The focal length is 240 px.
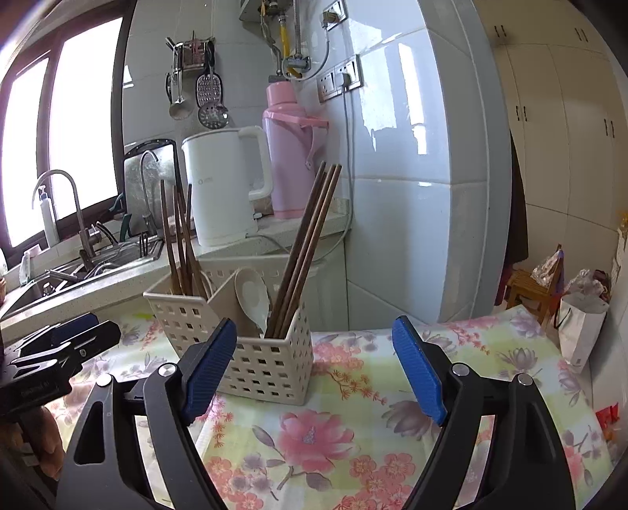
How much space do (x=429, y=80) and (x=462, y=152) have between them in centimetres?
14.6

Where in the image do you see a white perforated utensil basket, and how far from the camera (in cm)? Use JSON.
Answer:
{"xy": [271, 369], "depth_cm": 20.8}

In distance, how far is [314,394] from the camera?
24.8cm

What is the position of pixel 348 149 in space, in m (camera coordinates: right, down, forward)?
(0.082, -0.270, 0.550)

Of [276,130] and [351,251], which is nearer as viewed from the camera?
[276,130]

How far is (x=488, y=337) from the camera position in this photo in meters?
0.274

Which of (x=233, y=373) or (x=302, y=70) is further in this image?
(x=302, y=70)

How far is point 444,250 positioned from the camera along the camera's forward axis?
0.406m

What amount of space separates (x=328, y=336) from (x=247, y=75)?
3.026 feet

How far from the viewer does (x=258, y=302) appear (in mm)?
258

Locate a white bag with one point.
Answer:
(581, 334)

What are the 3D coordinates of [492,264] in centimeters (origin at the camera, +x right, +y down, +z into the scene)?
(44.8, 1.3, 49.4)

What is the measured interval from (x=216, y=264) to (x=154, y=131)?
90.9 centimetres

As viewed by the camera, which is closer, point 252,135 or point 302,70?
point 252,135

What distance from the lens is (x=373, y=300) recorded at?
64.5cm

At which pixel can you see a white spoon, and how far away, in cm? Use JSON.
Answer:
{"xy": [253, 298], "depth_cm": 25.7}

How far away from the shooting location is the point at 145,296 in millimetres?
196

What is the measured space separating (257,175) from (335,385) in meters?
0.481

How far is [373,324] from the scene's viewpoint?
0.674 meters

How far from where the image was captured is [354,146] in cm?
53.1
